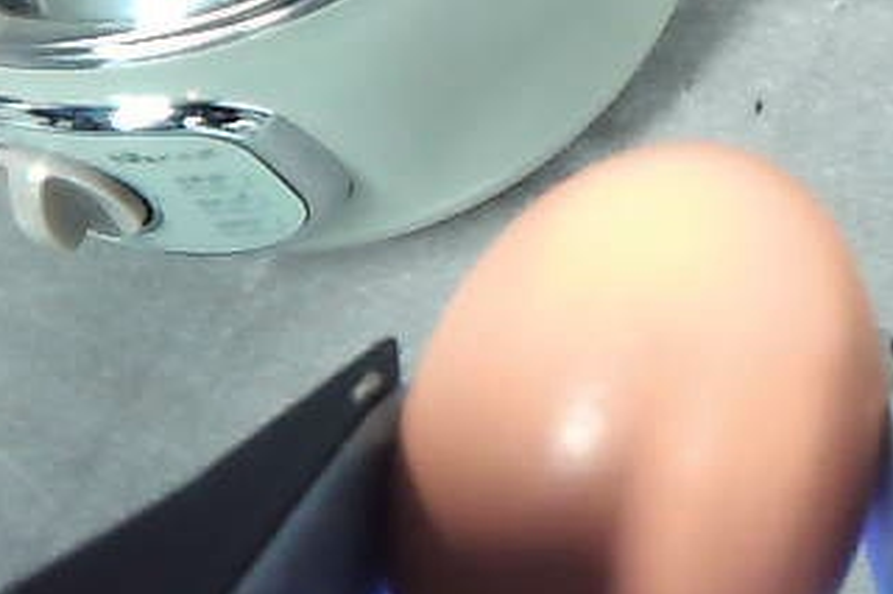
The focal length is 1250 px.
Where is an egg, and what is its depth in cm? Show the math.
Pixel: (640, 458)
Endpoints: (397, 448), (880, 448)
Span in the image = 880 − 397 = 483 px
True span ≈ 4.3 cm
Depth = focal length × true span ÷ span in the image = 1250 × 4.3 ÷ 483 = 11.1 cm
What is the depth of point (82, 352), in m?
0.39
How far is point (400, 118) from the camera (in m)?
0.31
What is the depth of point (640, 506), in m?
0.10
